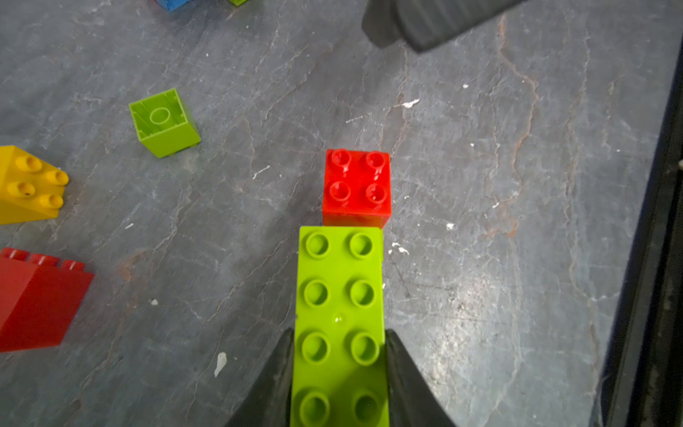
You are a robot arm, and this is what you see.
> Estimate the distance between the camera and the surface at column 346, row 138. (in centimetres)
18.9 cm
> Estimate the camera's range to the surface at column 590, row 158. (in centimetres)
19.2 cm
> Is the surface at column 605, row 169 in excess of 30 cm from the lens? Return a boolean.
false
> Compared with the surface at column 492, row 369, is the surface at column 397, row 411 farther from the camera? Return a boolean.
false
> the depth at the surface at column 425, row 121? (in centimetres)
19.8 cm
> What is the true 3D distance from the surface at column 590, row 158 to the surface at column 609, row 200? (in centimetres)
3.4 cm
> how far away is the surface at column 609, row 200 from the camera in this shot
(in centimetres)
18.1 cm
